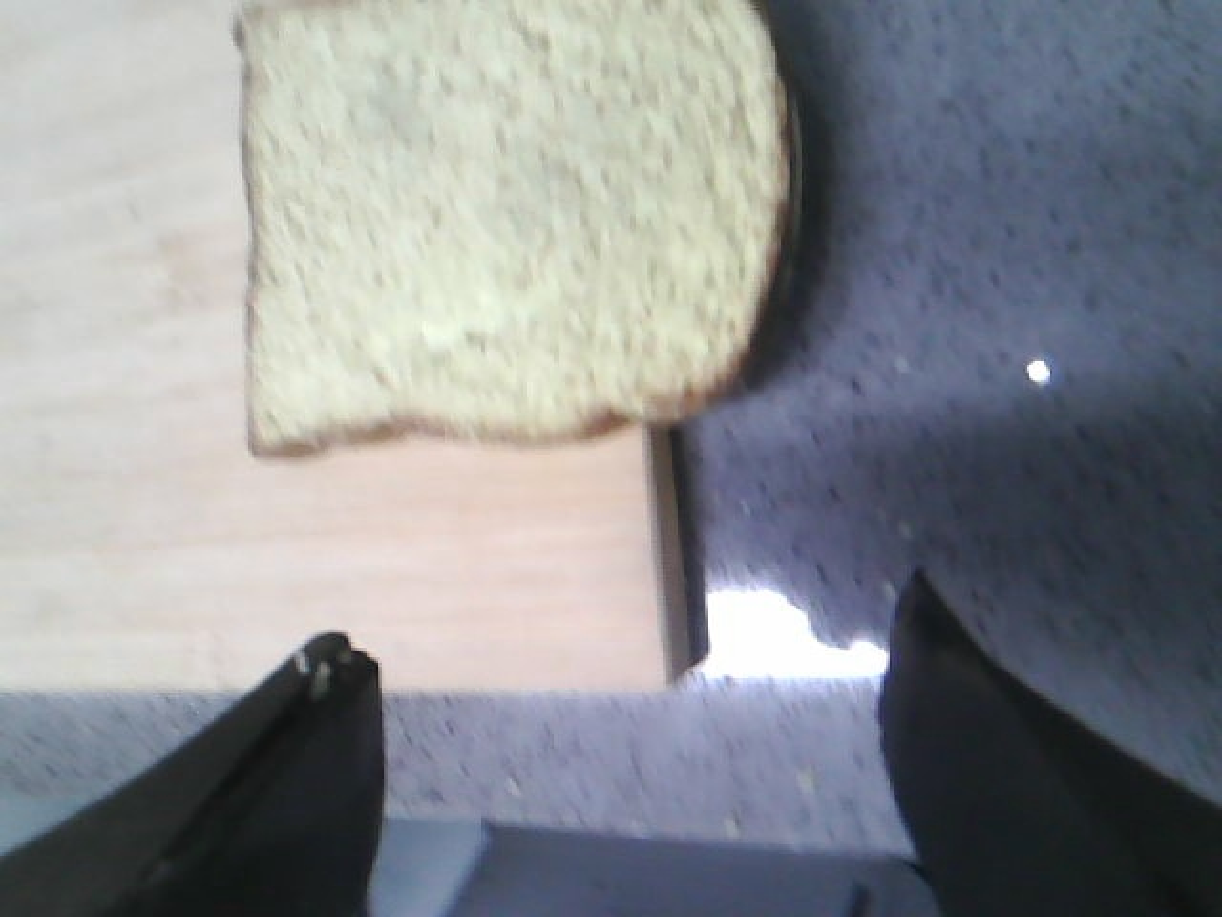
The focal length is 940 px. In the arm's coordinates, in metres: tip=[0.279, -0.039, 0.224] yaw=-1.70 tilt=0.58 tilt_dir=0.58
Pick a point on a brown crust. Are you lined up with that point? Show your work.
Brown crust: pixel (669, 409)
Spot straight below the gripper: (816, 599)
Offset right in the picture ≈ -0.024 m
Offset up in the picture ≈ 0.044 m
Picture right, in the arm's axes = (cos(yaw), sin(yaw)) = (cos(-1.70), sin(-1.70)) = (-0.129, -0.992)
Picture up, in the arm's axes = (-sin(yaw), cos(yaw)) = (0.992, -0.129)
Move = offset right * picture right + offset up * picture up = -0.024 * (-0.129, -0.992) + 0.044 * (0.992, -0.129) = (0.047, 0.018) m
Goal = tip + move = (0.279, -0.039) + (0.047, 0.018) = (0.326, -0.021) m
Distance to move = sqrt(0.047^2 + 0.018^2) = 0.050 m
Lined up (within 0.02 m)? 0.050 >= 0.02, so no
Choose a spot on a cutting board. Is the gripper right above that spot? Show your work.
Cutting board: pixel (172, 558)
Spot straight below the gripper: (816, 599)
Offset right in the picture ≈ -0.186 m
Offset up in the picture ≈ 0.010 m
Picture right, in the arm's axes = (cos(yaw), sin(yaw)) = (cos(-1.70), sin(-1.70)) = (-0.129, -0.992)
Picture up, in the arm's axes = (-sin(yaw), cos(yaw)) = (0.992, -0.129)
Move = offset right * picture right + offset up * picture up = -0.186 * (-0.129, -0.992) + 0.010 * (0.992, -0.129) = (0.034, 0.183) m
Goal = tip + move = (0.279, -0.039) + (0.034, 0.183) = (0.313, 0.144) m
Distance to move = sqrt(0.034^2 + 0.183^2) = 0.186 m
Lined up (within 0.02 m)? 0.186 >= 0.02, so no
